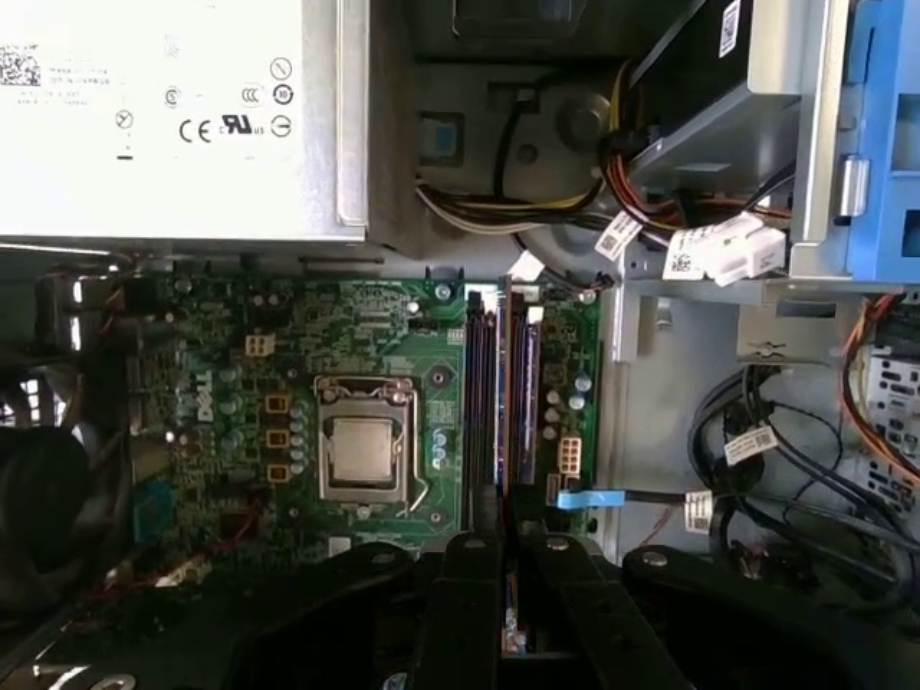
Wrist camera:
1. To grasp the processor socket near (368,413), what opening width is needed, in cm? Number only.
5.0
